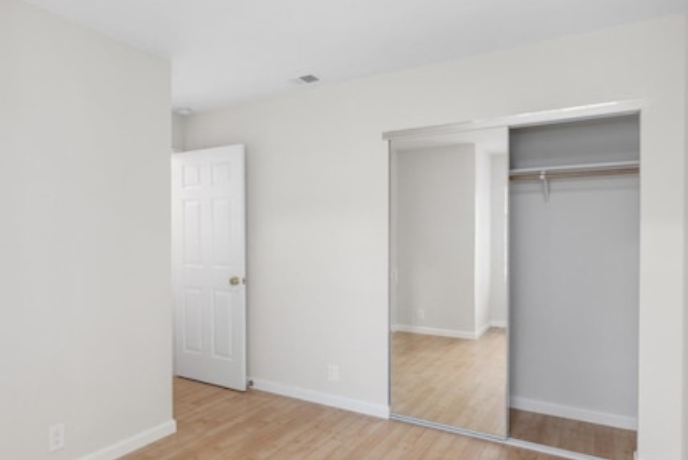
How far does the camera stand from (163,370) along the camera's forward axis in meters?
3.24

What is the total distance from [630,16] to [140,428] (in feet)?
12.4

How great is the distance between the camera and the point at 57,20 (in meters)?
2.66

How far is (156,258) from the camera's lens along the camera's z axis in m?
3.23

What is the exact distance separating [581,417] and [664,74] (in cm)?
231

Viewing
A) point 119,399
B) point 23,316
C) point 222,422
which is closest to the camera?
point 23,316

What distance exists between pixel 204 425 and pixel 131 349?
85cm

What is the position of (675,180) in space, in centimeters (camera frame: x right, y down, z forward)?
(178, -25, 293)

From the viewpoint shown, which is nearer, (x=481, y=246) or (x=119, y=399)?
(x=119, y=399)

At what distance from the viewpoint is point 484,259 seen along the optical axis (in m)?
3.53

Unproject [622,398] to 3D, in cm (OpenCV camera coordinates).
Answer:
(191, 118, 358)

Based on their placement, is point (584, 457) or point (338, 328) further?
point (338, 328)

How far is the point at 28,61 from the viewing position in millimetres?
2506

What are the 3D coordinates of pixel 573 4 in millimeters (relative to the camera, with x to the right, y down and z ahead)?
(1174, -1162, 2833)

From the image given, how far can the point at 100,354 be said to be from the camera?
9.24ft

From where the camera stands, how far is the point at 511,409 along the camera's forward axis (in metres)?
3.89

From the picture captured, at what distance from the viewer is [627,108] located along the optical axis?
305cm

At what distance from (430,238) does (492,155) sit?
27.7 inches

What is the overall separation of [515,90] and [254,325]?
274cm

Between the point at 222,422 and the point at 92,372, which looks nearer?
the point at 92,372

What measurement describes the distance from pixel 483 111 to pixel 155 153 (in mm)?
2189

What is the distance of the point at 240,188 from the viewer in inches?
167

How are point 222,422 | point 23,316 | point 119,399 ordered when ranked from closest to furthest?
point 23,316
point 119,399
point 222,422
